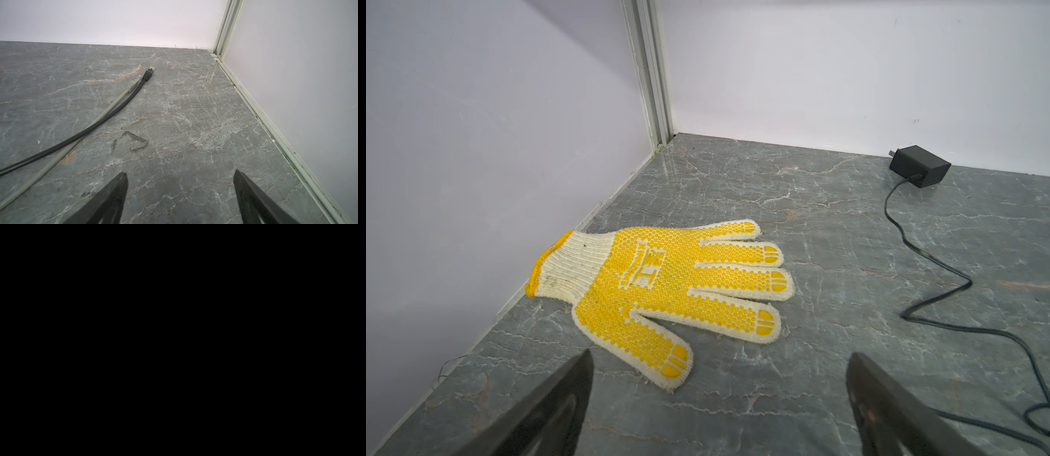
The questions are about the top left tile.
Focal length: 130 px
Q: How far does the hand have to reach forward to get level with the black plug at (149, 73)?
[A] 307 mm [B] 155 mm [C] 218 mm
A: C
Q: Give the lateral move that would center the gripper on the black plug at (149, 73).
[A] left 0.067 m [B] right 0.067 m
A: A
